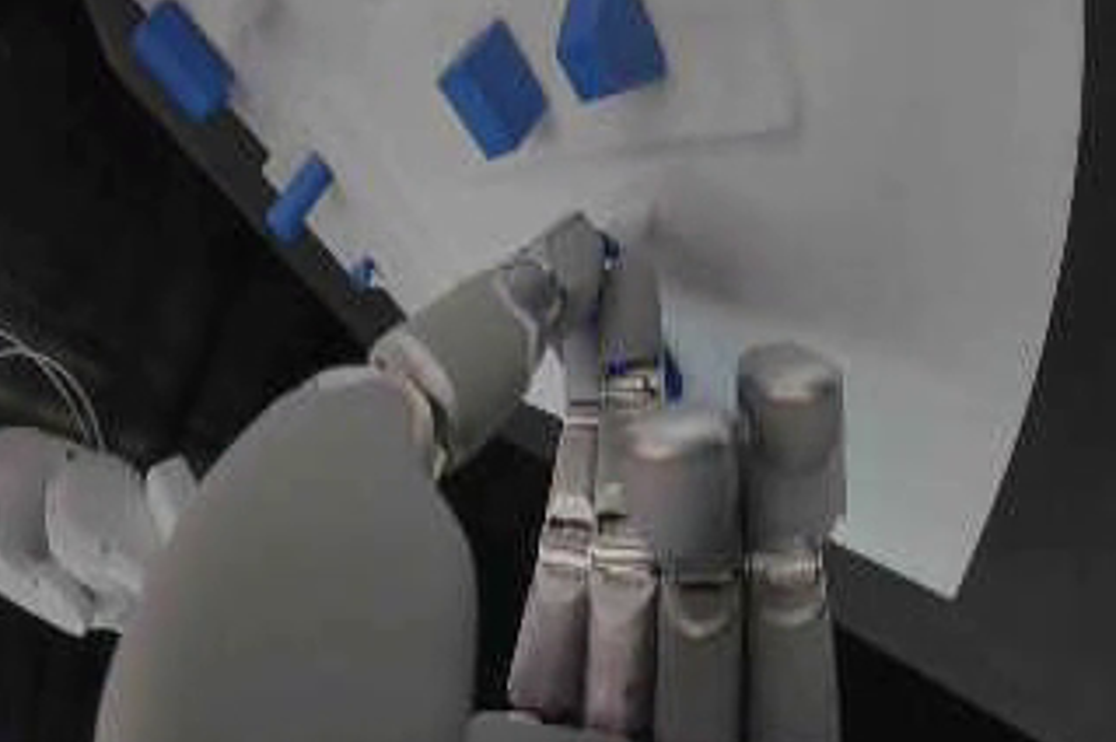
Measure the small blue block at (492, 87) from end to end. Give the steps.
Real size ~ 2.0 cm
Edge pixels: (467, 47), (523, 136)
Apparent size = sqrt((523 - 467)**2 + (136 - 47)**2) = 105 px
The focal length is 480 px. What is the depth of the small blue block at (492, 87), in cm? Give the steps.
Depth = focal length * real size / apparent size = 480 * 2.0 / 105 = 9.1 cm
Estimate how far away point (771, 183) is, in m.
0.087
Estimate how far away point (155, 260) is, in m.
0.529
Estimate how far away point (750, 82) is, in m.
0.067
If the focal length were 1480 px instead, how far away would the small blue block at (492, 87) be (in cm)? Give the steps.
Depth = focal length * real size / apparent size = 1480 * 2.0 / 105 = 28.2 cm
